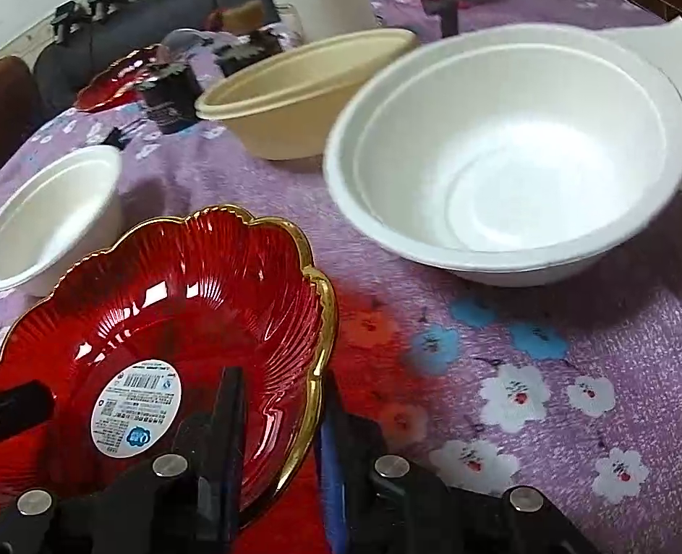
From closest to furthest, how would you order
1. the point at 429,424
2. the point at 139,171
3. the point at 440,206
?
the point at 429,424 → the point at 440,206 → the point at 139,171

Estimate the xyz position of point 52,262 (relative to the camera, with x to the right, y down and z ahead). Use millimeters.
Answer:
(-156, -7, 205)

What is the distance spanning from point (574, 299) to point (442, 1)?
0.247m

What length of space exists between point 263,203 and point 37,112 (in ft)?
5.445

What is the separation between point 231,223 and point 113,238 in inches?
4.84

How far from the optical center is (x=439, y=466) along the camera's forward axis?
12.8cm

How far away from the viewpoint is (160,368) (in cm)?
16.3

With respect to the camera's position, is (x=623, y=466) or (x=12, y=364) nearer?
(x=623, y=466)

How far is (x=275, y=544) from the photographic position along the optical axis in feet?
0.407

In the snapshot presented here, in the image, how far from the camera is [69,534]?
0.058 metres

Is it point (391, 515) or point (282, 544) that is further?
point (282, 544)

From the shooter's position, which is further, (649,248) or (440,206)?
(440,206)

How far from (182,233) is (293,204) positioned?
80mm

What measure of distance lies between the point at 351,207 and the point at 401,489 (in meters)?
0.107

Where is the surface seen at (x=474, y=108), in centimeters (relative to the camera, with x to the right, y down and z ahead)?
(7.2, -8.6, 21.3)

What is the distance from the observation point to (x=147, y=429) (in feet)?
0.475

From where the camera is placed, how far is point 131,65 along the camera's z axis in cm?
58.2

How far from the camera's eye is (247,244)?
0.536 ft

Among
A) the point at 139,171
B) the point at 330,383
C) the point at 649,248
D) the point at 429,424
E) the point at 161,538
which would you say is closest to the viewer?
the point at 161,538

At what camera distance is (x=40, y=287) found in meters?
0.219

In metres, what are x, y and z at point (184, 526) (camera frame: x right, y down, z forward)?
(-0.026, 0.044, 0.066)

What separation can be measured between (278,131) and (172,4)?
4.449 feet

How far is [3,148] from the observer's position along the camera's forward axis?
126.3 cm
